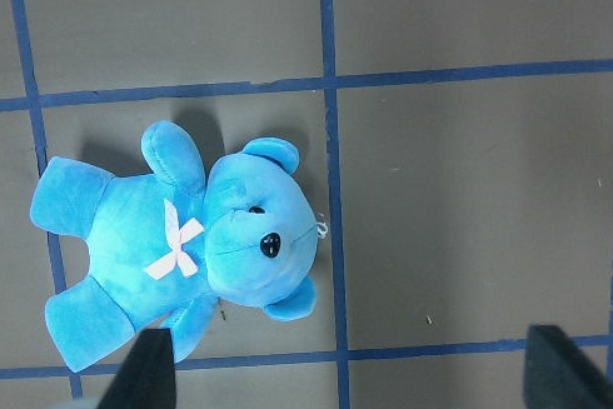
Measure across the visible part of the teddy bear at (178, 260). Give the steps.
Physical span ~ 15.3 cm
Edges: (142, 140), (202, 337)
Span in pixels = sqrt((202 - 142)**2 + (337 - 140)**2) = 206 px
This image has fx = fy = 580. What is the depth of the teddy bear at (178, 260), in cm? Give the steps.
Depth = focal length * physical span / span in pixels = 580 * 15.3 / 206 = 43.1 cm
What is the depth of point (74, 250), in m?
0.480
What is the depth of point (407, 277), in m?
0.484
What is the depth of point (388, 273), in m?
0.484
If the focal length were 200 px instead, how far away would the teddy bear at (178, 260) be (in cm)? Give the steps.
Depth = focal length * physical span / span in pixels = 200 * 15.3 / 206 = 14.9 cm
